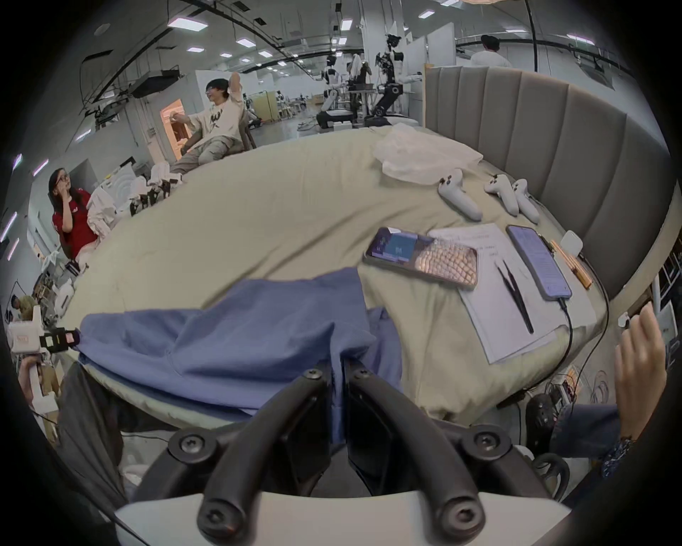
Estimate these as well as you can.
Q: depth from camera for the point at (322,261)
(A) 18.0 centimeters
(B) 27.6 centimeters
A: (B)
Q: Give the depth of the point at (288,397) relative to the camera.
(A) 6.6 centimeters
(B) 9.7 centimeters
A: (A)
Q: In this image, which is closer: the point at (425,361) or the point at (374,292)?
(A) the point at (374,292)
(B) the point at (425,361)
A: (B)
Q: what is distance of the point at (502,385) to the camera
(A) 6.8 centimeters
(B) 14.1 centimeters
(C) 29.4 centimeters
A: (B)
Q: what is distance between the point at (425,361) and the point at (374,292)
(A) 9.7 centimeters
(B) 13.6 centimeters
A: (A)
